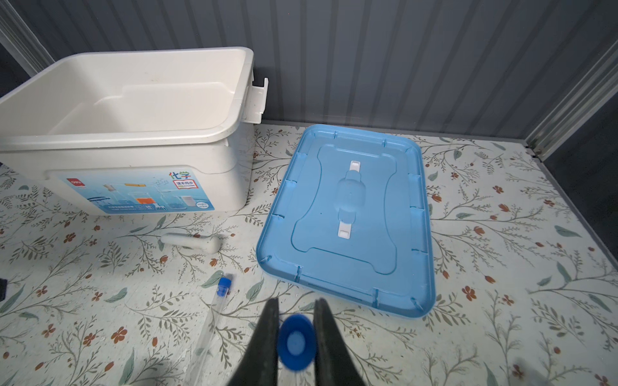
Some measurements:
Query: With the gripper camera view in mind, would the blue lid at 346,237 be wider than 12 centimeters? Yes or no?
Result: yes
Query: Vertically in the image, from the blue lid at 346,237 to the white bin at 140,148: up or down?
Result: up
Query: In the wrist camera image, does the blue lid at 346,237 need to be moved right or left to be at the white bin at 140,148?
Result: left
